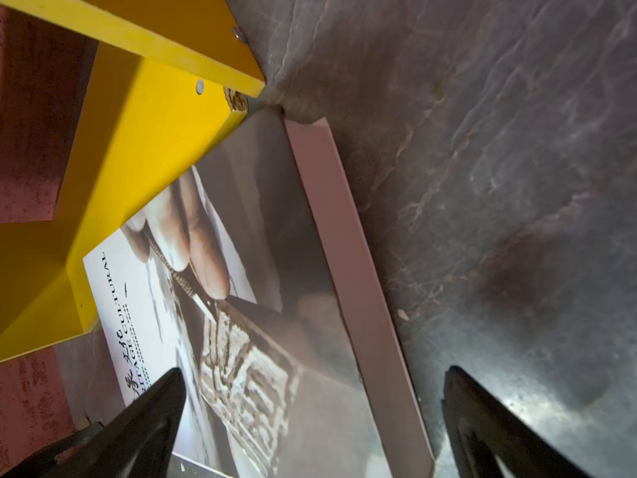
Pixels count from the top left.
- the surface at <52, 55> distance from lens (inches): 13.5
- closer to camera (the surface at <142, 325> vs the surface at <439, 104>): surface at <439, 104>
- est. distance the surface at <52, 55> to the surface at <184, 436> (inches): 18.6
